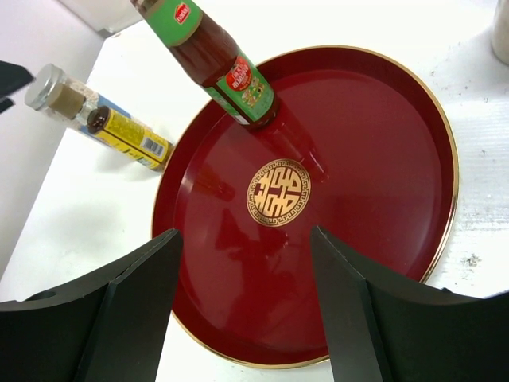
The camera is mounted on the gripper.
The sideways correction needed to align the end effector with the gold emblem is 3.0 centimetres right.
